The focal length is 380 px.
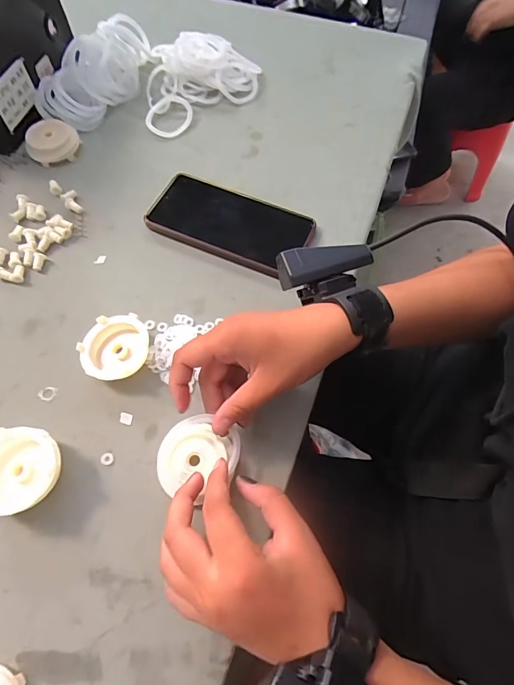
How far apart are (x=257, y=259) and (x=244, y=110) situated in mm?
238

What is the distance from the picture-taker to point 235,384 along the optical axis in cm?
29.9

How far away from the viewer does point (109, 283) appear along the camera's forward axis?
1.231 ft

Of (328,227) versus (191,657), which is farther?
(328,227)

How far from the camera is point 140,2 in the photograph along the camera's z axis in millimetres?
616

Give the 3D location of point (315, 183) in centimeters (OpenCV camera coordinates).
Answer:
(6.7, -18.1, 43.3)

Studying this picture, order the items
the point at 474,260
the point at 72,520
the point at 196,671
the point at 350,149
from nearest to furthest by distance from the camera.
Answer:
the point at 196,671, the point at 72,520, the point at 474,260, the point at 350,149

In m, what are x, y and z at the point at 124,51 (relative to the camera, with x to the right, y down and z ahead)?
(-0.170, -0.372, 0.487)

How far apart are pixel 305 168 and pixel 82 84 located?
29.3 cm

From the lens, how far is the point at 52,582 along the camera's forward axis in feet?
0.877

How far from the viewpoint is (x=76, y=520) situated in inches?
11.18

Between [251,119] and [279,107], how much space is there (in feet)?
0.141

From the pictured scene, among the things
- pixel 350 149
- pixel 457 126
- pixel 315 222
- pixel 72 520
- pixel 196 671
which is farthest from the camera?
pixel 457 126

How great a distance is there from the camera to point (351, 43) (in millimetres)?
527

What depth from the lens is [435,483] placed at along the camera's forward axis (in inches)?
12.86

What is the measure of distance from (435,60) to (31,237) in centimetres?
127.6

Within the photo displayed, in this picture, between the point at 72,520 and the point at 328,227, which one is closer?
the point at 72,520

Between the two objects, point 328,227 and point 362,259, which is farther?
point 328,227

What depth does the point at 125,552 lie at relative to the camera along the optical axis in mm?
276

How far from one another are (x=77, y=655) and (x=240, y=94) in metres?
0.586

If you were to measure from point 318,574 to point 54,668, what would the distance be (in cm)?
18.6

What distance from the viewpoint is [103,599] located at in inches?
10.33

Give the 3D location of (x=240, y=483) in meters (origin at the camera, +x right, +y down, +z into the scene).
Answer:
(-0.011, 0.093, 0.252)
